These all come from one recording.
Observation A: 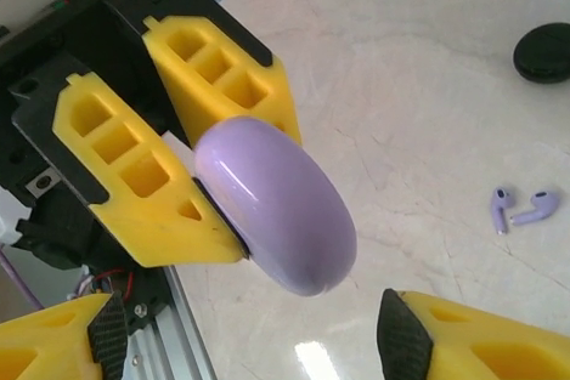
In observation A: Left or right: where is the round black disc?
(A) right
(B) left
(A) right
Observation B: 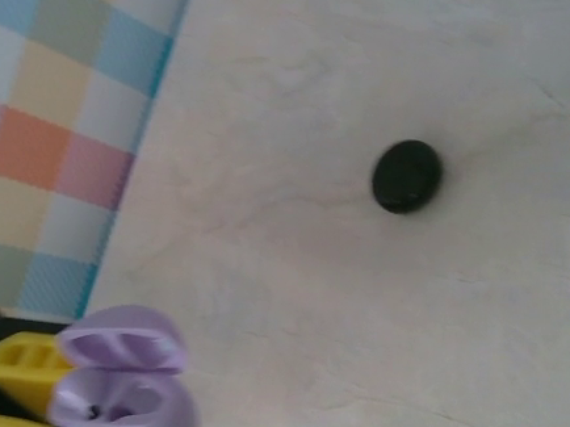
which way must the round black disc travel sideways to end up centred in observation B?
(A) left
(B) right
(A) left
